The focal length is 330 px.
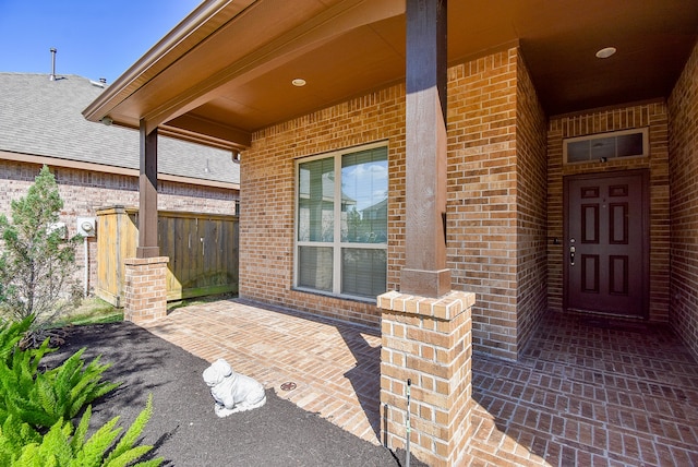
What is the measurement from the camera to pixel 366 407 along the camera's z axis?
232 cm

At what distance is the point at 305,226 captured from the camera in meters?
5.28

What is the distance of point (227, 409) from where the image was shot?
2266 mm

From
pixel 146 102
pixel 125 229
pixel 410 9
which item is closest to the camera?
pixel 410 9

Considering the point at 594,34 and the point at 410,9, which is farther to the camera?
the point at 594,34

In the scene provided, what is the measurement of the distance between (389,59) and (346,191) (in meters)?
1.85

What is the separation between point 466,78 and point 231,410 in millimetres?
3693

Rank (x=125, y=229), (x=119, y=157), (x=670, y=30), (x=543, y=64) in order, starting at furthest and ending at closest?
1. (x=119, y=157)
2. (x=125, y=229)
3. (x=543, y=64)
4. (x=670, y=30)

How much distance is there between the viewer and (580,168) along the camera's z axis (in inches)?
191

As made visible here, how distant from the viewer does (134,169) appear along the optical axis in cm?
789

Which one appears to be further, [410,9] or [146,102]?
[146,102]

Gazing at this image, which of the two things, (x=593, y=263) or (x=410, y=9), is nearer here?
(x=410, y=9)

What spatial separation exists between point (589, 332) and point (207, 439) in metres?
4.31

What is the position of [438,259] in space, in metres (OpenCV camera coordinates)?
(0.52, 0.15, 1.89)

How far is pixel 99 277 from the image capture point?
6484 mm

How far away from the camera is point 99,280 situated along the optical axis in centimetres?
649

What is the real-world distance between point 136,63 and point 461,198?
3711 millimetres

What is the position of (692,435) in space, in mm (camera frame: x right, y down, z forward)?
(2134, 1259, 2033)

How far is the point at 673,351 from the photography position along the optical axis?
3359 millimetres

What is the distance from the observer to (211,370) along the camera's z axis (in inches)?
90.1

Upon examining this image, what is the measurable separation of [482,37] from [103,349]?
4921mm

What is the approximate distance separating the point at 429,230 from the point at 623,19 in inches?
105

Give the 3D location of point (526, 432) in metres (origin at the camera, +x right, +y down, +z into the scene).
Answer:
(1.12, 1.25, 2.06)
